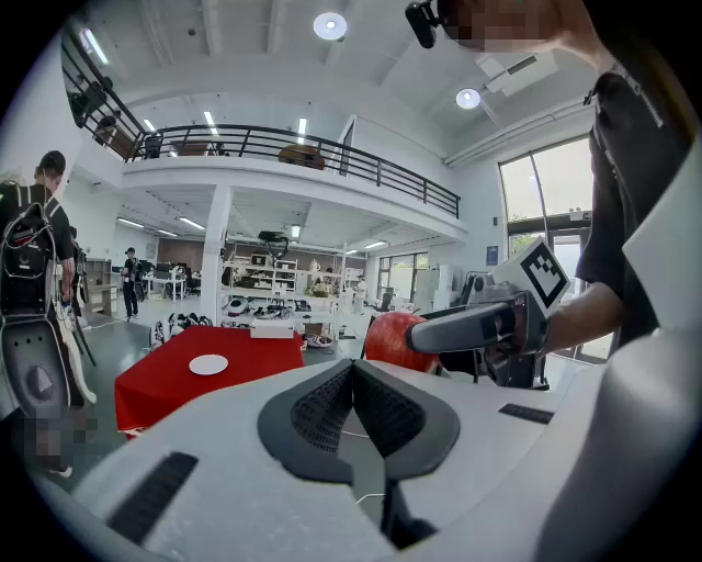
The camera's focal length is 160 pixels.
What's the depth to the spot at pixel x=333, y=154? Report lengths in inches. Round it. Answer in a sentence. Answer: In camera coordinates, the spot at pixel x=333, y=154 has a depth of 117 in.
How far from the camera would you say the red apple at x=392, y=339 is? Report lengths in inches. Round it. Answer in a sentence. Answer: The red apple at x=392, y=339 has a depth from the camera of 6 in.
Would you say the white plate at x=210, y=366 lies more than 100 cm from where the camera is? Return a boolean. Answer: False
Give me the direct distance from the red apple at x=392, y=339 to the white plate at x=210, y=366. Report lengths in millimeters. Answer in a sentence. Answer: The red apple at x=392, y=339 and the white plate at x=210, y=366 are 741 mm apart.
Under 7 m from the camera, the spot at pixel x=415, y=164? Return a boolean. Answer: True
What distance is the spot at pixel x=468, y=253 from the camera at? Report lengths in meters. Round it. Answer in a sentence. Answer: Relative to the camera, the spot at pixel x=468, y=253 sits at a depth of 3.84 m.
